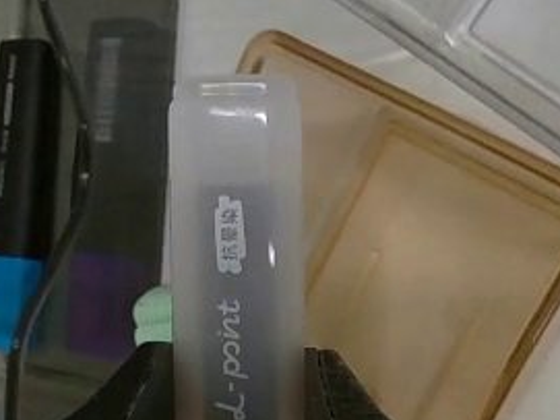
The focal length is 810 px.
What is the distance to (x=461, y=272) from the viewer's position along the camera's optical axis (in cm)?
21.1

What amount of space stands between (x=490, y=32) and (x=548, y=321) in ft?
0.247

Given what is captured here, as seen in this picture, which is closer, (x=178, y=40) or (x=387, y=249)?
(x=387, y=249)

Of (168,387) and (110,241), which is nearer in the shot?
(168,387)

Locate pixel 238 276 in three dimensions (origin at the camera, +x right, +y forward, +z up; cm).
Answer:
(-0.7, 13.1, -1.1)

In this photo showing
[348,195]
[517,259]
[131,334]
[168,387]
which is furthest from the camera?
[131,334]

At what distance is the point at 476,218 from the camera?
0.211 metres

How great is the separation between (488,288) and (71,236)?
0.369ft

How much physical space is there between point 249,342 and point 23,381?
0.326ft

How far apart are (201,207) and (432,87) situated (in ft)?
0.349

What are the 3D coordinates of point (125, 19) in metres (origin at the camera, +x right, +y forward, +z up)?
(-0.045, 0.237, 0.054)

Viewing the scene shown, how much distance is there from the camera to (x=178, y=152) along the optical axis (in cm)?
13.5

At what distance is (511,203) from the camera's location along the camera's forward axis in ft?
0.679

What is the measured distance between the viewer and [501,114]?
0.210 meters

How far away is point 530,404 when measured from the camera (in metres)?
0.203

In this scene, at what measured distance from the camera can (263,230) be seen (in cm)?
13.2

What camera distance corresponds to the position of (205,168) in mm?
133

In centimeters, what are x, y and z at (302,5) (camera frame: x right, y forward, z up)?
(0.7, 24.0, 5.9)

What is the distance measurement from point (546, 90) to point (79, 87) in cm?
12.1

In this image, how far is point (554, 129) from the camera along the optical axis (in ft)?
0.666

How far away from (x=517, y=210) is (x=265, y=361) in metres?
0.101

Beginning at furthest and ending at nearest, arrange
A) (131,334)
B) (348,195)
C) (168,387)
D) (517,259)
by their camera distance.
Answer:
(131,334) → (348,195) → (517,259) → (168,387)

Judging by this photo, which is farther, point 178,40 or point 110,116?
point 178,40
